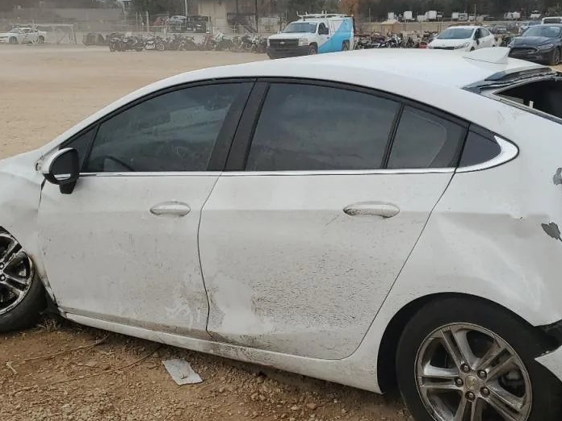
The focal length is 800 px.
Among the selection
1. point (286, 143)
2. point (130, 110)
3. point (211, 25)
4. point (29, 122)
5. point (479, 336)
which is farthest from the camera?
point (211, 25)

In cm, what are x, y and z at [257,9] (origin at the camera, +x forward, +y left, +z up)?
(7568, 207, 1849)

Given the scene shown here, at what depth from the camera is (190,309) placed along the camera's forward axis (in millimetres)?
3846

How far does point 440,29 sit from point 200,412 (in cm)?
6852

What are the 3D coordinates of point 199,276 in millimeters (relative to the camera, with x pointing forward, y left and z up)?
(3759, 377, -307)

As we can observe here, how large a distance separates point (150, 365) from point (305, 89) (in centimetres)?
171

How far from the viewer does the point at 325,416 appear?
363cm

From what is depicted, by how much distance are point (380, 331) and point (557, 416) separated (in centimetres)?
77

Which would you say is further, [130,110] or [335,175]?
[130,110]

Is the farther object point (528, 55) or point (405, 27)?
point (405, 27)

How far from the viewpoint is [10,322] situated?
15.2 feet

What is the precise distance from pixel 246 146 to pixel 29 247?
5.02 feet

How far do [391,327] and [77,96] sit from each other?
1809 centimetres

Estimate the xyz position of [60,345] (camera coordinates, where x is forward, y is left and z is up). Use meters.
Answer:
(4.55, 1.22, -0.75)

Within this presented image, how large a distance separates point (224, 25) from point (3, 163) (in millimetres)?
68464

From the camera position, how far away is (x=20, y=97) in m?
20.2

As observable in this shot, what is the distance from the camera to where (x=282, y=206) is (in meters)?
3.45

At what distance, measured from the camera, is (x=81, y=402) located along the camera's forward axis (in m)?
3.89

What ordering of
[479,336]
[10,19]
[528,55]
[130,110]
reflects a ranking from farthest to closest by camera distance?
[10,19] → [528,55] → [130,110] → [479,336]

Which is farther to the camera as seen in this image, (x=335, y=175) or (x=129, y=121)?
(x=129, y=121)

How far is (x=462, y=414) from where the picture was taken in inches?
122

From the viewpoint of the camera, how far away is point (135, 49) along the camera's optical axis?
52.6 metres

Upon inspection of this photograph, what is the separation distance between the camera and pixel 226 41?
5192 cm
